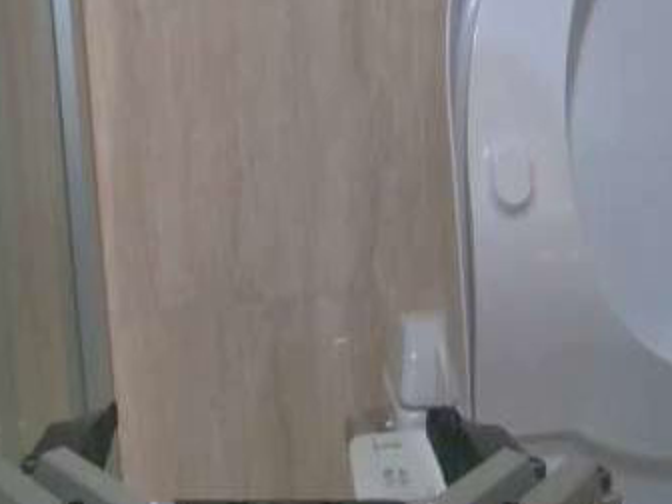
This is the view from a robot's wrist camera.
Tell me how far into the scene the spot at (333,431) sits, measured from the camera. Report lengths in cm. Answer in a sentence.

The spot at (333,431) sits 84 centimetres from the camera.

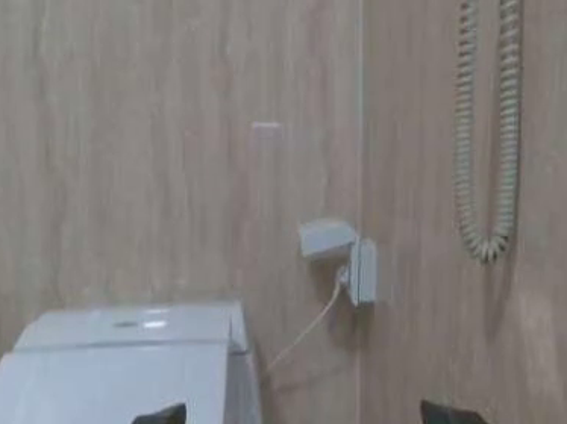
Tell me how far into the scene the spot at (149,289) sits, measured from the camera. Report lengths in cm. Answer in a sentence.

The spot at (149,289) sits 109 centimetres from the camera.

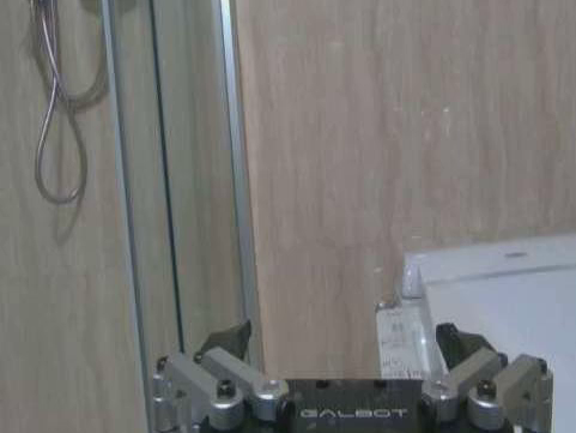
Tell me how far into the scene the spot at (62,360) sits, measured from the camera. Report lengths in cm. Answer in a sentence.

The spot at (62,360) sits 114 centimetres from the camera.

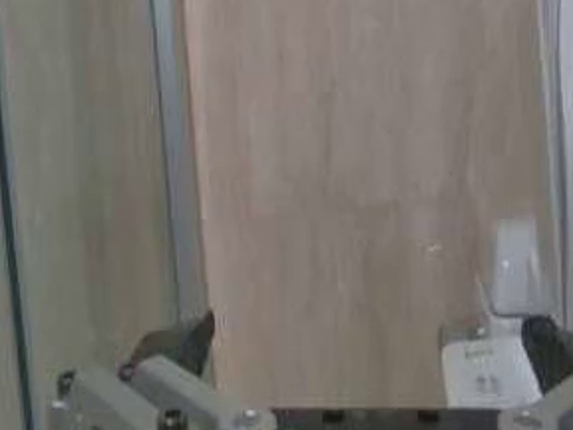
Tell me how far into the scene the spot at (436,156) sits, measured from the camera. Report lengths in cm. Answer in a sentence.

The spot at (436,156) sits 82 centimetres from the camera.

